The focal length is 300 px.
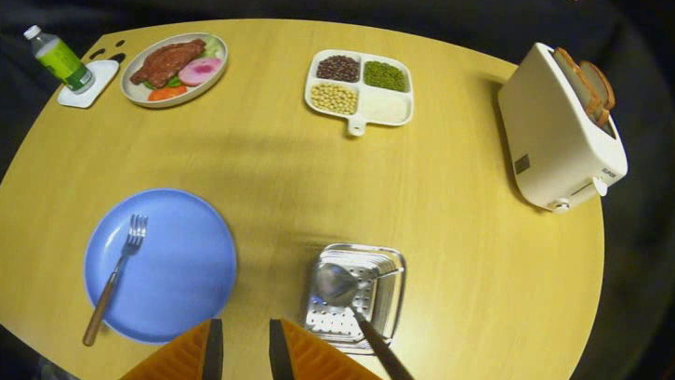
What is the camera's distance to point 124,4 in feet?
1.59

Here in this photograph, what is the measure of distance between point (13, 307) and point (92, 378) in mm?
217

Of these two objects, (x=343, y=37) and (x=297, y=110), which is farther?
(x=343, y=37)

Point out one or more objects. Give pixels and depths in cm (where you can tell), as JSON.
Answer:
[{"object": "wooden table", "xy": [285, 167], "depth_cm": 38.4}, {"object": "fork", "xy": [116, 279], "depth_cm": 27.8}, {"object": "blue plate", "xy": [160, 266], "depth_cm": 30.6}, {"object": "white toaster", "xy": [560, 127]}, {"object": "wire cutlery holder", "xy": [363, 297]}, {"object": "green bottle", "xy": [59, 59], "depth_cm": 34.0}]

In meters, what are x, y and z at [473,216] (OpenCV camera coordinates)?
(0.180, 0.034, 0.367)

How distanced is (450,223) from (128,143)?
18.87 inches

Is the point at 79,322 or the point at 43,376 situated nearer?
the point at 79,322

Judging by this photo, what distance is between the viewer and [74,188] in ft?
1.13

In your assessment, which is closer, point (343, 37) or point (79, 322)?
point (79, 322)

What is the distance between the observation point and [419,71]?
489 millimetres

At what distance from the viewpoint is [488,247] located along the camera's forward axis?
0.35 meters

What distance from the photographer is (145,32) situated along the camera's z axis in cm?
54.4

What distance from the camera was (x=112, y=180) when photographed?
0.36 meters

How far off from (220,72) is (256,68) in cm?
6.4

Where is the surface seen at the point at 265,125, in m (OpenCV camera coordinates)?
(-0.098, -0.105, 0.414)

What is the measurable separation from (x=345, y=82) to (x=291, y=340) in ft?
1.35

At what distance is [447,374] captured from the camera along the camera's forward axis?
27.5cm

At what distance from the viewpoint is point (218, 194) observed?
0.36 metres
